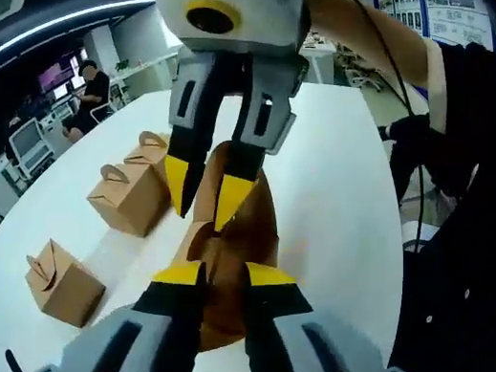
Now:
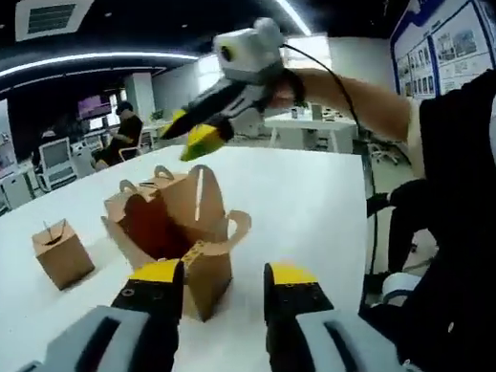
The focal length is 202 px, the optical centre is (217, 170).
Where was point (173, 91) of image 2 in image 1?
[136, 37]
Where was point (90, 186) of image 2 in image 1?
[70, 166]
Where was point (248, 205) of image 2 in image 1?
hidden
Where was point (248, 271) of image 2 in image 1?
[292, 255]
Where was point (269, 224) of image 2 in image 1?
[295, 185]
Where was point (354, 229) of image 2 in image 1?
[384, 184]
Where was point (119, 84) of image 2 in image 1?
[78, 45]
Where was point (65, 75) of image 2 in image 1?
[19, 55]
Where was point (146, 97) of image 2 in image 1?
[108, 49]
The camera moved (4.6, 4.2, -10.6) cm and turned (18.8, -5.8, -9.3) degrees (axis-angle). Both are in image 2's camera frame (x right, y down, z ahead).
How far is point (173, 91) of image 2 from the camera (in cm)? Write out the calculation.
Match in image 1: (136, 37)
Lens distortion: too large to triangulate
Depth by eye ≈ 573.2 cm
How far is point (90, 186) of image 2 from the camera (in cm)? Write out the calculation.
Match in image 1: (70, 166)
Lens distortion: too large to triangulate
Depth by eye ≈ 76.2 cm
